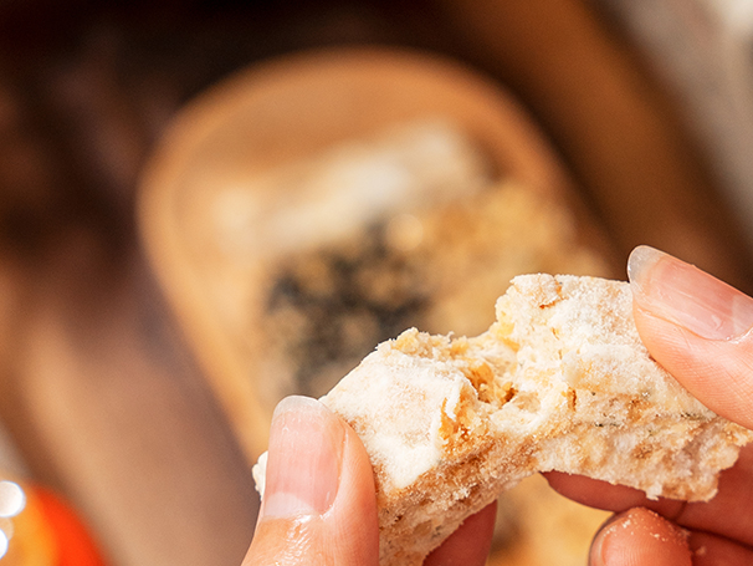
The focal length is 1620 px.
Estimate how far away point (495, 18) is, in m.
0.38
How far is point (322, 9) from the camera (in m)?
0.39
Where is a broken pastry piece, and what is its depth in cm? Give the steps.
Pixel: (524, 412)
Endpoints: (256, 472), (748, 431)
Span in the image = sqrt((748 - 256)**2 + (472 - 431)**2) = 494 px
Actual span ~ 5.9 cm
Distance = focal length * actual span / span in the image = 1620 * 5.9 / 494 = 19.3 cm
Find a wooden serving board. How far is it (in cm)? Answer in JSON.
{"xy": [224, 341], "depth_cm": 31.8}
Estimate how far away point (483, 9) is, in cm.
38.4
